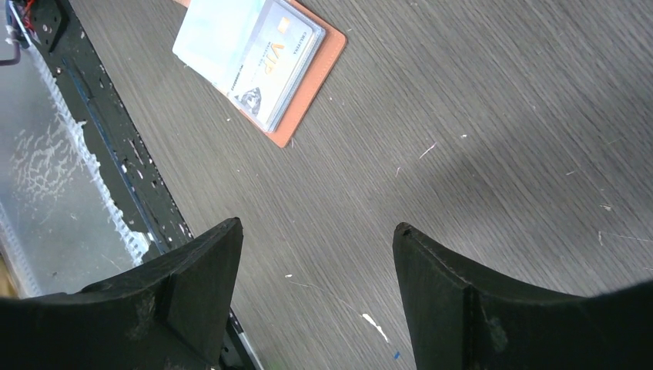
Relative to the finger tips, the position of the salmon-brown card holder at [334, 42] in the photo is higher.
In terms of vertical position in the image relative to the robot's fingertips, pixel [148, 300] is further down.
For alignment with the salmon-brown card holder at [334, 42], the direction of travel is right.
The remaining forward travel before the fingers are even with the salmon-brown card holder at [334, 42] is 0.163 m.
